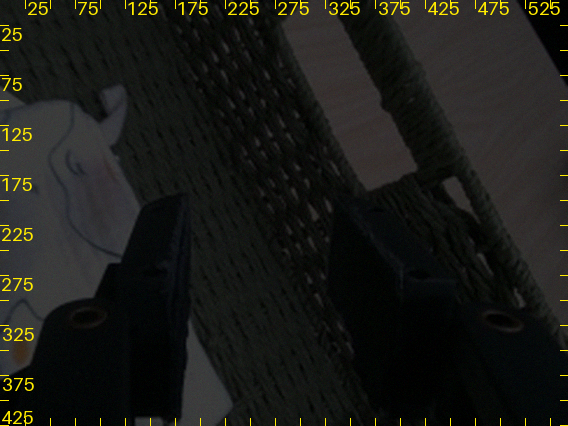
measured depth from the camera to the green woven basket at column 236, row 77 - 0.244 m
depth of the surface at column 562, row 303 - 0.448 m
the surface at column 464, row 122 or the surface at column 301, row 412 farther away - The surface at column 464, row 122
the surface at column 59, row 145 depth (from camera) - 0.201 m
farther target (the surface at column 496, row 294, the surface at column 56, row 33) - The surface at column 56, row 33
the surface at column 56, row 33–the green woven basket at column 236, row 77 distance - 0.088 m
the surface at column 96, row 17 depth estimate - 0.243 m
